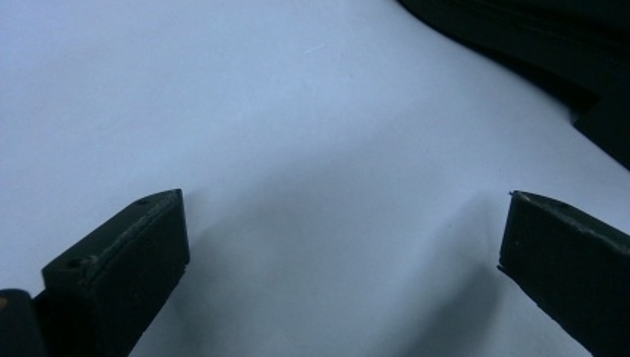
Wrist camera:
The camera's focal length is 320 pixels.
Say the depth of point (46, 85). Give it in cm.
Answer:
13.4 cm
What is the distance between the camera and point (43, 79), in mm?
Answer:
135 mm
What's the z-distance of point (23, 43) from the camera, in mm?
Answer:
143 mm
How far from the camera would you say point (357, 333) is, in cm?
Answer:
9.9 cm
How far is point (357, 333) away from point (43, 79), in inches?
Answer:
6.3 in
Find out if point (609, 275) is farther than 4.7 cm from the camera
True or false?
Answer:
true
